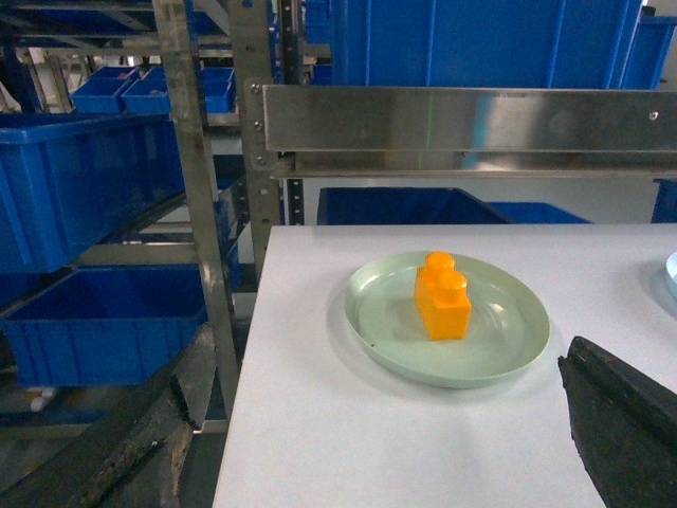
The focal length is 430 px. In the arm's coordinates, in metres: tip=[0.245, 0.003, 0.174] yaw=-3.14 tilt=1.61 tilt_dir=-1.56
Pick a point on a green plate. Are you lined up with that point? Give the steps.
Green plate: at (509, 328)
Going straight down, the gripper lands: below the image
Gap right in the image ≈ 0.134 m
Gap up in the image ≈ 0.229 m
Image right, in the arm's axes = (cos(yaw), sin(yaw)) = (cos(-3.14), sin(-3.14)) = (-1.000, -0.002)
Image up, in the arm's axes = (-sin(yaw), cos(yaw)) = (0.002, -1.000)
Move = gap right × image right + gap up × image up = 0.134 × (-1.000, -0.002) + 0.229 × (0.002, -1.000) = (-0.134, -0.229) m
Goal = tip + move = (0.245, 0.003) + (-0.134, -0.229) = (0.111, -0.226) m
Length of the move = √((-0.134)² + (-0.229)²) = 0.265 m
Lined up (within 0.02 m)? 0.265 ≥ 0.02, so no
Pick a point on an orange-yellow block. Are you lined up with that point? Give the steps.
Orange-yellow block: at (440, 286)
Going straight down, the gripper lands: below the image
Gap right in the image ≈ 0.067 m
Gap up in the image ≈ 0.222 m
Image right, in the arm's axes = (cos(yaw), sin(yaw)) = (cos(-3.14), sin(-3.14)) = (-1.000, -0.002)
Image up, in the arm's axes = (-sin(yaw), cos(yaw)) = (0.002, -1.000)
Move = gap right × image right + gap up × image up = 0.067 × (-1.000, -0.002) + 0.222 × (0.002, -1.000) = (-0.067, -0.222) m
Goal = tip + move = (0.245, 0.003) + (-0.067, -0.222) = (0.178, -0.219) m
Length of the move = √((-0.067)² + (-0.222)²) = 0.232 m
Lined up (within 0.02 m)? 0.232 ≥ 0.02, so no
